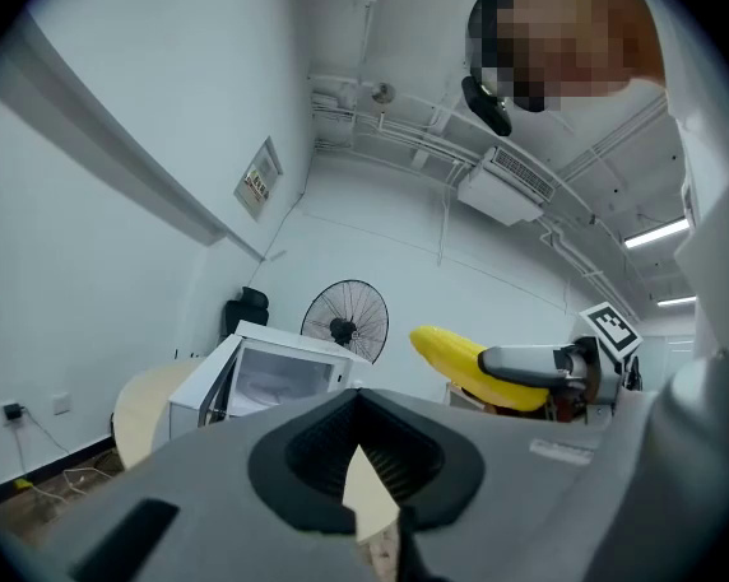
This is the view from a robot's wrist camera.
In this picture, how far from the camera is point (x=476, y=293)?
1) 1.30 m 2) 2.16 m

2

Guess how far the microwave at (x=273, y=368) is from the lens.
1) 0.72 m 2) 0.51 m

1

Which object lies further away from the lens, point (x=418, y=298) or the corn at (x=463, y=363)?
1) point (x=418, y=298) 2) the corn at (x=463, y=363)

1

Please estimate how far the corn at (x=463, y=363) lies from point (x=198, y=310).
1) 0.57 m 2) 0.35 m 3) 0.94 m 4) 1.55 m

4

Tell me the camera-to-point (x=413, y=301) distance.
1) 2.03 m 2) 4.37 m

1

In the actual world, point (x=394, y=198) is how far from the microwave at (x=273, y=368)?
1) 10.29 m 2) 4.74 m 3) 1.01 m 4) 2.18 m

4

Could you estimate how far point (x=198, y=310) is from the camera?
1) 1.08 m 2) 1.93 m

1

